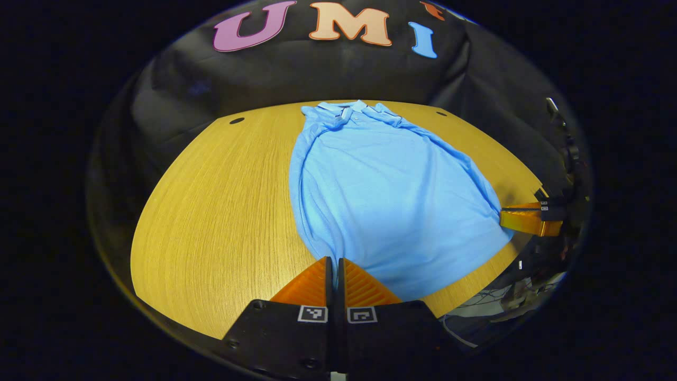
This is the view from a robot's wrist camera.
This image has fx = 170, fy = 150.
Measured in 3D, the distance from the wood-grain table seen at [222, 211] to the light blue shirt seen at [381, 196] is 20.6 cm.
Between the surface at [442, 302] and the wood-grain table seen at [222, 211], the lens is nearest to the surface at [442, 302].
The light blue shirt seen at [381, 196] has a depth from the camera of 20.6 cm.
